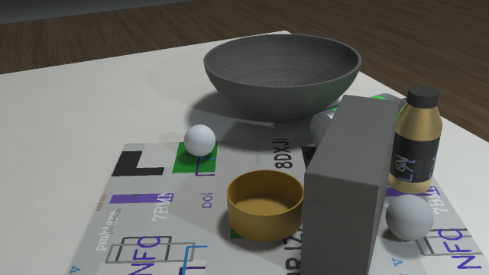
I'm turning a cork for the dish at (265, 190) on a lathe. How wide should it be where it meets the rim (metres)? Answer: 0.07 m.
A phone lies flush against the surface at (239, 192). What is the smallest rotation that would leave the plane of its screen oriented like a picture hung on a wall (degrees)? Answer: 1 deg.
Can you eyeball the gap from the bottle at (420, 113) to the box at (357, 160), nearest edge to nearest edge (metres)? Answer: 0.01 m.
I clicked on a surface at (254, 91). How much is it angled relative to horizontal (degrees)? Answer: 79 deg.
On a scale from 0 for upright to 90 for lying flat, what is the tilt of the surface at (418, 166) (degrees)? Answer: 0 deg.
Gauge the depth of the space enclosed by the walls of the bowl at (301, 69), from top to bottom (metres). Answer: 0.07 m.
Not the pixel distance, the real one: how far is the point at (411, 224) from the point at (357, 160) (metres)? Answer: 0.10 m.
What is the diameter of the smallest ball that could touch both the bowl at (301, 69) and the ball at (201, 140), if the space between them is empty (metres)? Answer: 0.06 m.
